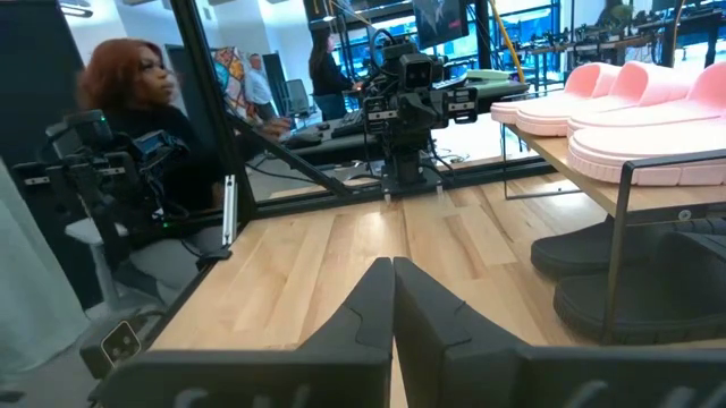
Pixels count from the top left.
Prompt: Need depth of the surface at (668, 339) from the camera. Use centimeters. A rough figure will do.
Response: 31 centimeters

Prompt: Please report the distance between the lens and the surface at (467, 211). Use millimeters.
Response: 647 millimeters

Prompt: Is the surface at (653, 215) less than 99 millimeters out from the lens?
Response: No

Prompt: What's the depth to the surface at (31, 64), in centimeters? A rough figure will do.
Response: 172 centimeters

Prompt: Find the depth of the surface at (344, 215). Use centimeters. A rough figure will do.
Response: 74 centimeters

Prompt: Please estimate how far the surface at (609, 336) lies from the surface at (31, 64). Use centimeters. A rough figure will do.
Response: 240 centimeters

